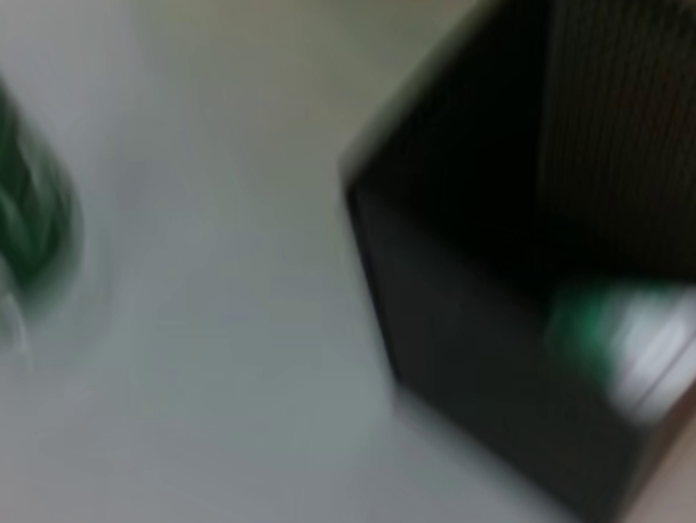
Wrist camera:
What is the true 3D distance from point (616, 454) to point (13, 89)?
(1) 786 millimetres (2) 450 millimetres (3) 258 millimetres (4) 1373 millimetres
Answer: 3
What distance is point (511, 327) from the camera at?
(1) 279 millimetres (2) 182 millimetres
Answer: 2
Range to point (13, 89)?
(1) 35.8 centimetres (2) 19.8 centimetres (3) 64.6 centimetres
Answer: 1
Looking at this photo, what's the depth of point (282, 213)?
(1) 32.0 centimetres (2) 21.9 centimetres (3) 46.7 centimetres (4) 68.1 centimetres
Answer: 1
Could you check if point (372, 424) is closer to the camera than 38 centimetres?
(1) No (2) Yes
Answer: 2
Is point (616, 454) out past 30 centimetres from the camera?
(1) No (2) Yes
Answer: 1
